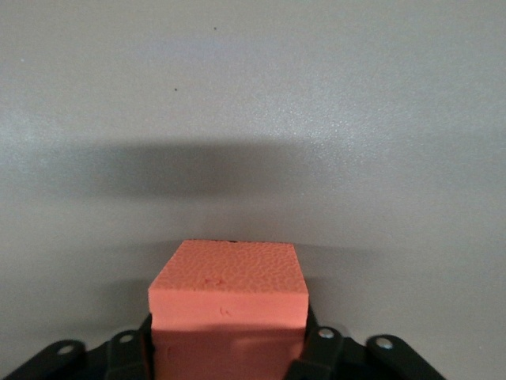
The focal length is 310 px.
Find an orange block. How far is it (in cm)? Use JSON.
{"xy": [229, 302], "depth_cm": 11.5}
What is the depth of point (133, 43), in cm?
15.4
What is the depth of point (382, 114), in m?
0.157
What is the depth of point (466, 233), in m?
0.165
